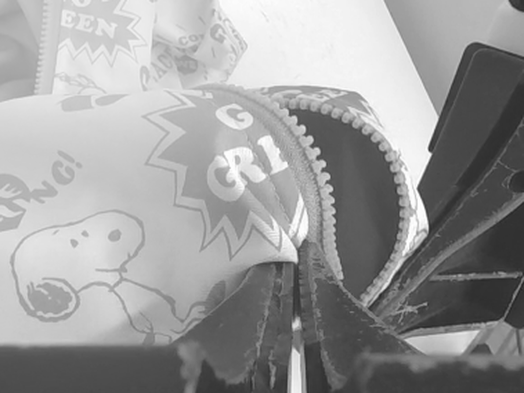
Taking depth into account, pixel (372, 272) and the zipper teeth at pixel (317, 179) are four centimetres apart.
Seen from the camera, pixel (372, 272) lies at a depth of seventeen centimetres.
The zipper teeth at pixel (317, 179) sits fourteen centimetres from the camera.
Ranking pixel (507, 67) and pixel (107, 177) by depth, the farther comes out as pixel (507, 67).
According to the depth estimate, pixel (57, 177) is fifteen centimetres from the camera.
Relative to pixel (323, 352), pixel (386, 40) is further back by sixty-four centimetres.
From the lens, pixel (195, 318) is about thirteen centimetres away.
